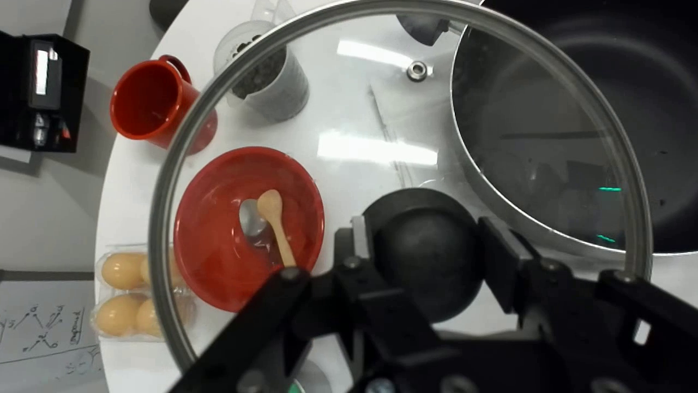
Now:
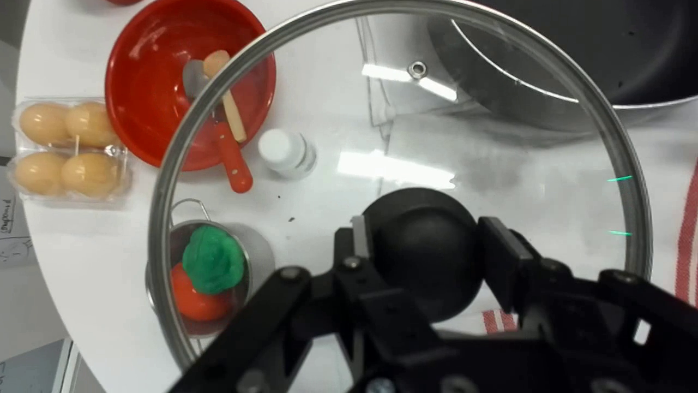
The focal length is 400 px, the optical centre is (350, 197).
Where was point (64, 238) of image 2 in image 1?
[133, 372]
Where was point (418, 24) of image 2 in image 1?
[450, 155]
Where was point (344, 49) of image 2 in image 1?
[384, 182]
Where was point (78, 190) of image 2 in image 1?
[149, 333]
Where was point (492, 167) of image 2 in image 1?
hidden
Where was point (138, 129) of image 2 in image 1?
[202, 272]
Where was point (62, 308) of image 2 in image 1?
out of view
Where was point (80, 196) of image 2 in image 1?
[151, 337]
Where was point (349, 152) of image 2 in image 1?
hidden
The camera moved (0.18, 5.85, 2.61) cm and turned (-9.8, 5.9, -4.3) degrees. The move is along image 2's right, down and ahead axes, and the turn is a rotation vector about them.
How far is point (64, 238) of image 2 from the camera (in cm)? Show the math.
Same point in image 1: (133, 372)
Lens distortion: small
With the camera's turn undone = (133, 372) rotated by (9.8, -5.9, 4.3) degrees = (80, 286)
Shift in y = 286 − 238 = 48 px
Pixels from centre = 286 − 197 = 89 px
Depth = (focal length × move down − pixels from centre × move ahead) ÷ shift = (400 × 5.85 − 89 × 2.61) ÷ 48 = (2340 − 232.29) ÷ 48 = 2107.71 ÷ 48 = 43.9 cm
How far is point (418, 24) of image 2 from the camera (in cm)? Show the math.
Same point in image 1: (450, 155)
Lens distortion: small
With the camera's turn undone = (450, 155) rotated by (9.8, -5.9, 4.3) degrees = (415, 92)
Shift in y = 92 − 24 = 68 px
Pixels from centre = 92 − 197 = -105 px
Depth = (focal length × move down − pixels from centre × move ahead) ÷ shift = (400 × 5.85 − (-105) × 2.61) ÷ 68 = (2340 − (-274.05)) ÷ 68 = 2614.05 ÷ 68 = 38.4 cm
